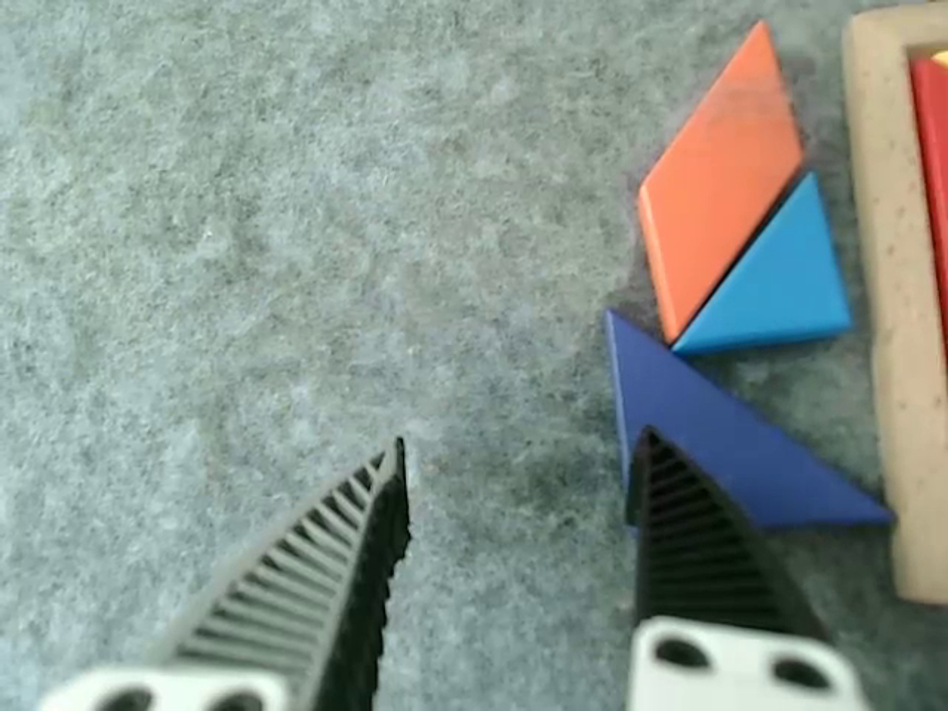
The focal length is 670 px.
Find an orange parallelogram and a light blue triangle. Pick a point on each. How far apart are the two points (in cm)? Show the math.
Orange parallelogram: at (722, 178), depth ≈ 14.5 cm
Light blue triangle: at (778, 282), depth ≈ 13.6 cm
Gap in the image plane ≈ 2.5 cm
Depth gap = 14.5 - 13.6 = 0.9 cm
Straight-line distance = sqrt(gap in the image plane^2 + depth gap^2) = sqrt(2.5^2 + 0.9^2) = 2.7 cm
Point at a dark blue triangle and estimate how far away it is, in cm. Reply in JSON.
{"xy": [725, 437], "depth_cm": 13.2}
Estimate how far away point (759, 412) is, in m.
0.14
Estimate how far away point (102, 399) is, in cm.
18.1
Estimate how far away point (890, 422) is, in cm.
12.9
